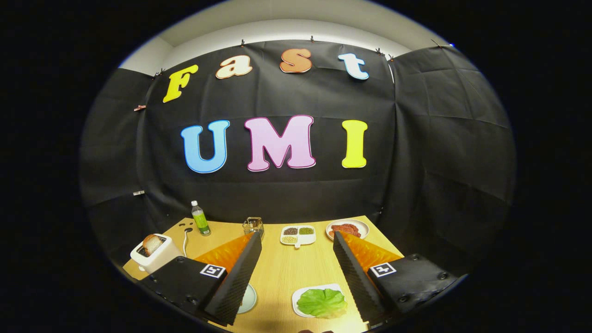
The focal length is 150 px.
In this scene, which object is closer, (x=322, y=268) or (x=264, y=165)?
(x=322, y=268)

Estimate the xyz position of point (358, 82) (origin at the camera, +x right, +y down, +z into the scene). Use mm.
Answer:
(369, -657, 747)

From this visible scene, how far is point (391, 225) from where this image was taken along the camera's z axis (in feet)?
2.97

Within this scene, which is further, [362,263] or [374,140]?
[374,140]

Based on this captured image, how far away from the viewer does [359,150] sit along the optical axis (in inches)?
32.49

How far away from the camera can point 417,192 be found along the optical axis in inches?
29.95

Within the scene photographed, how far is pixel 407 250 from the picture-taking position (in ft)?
2.50

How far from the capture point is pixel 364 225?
2.123 feet

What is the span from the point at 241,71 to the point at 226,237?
3.481 feet

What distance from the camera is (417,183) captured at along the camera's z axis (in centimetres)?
76.2

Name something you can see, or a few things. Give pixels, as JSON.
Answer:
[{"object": "greens", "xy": [322, 302]}, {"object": "toaster", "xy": [157, 255]}]

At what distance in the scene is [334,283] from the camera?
33.6 cm

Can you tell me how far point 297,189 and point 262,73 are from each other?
804 millimetres

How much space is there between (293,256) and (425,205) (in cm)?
86.4

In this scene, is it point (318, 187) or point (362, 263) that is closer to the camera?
point (362, 263)

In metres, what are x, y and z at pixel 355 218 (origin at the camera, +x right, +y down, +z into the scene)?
(0.314, 0.300, 0.783)

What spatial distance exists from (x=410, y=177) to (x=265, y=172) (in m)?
0.90

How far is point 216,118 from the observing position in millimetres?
703
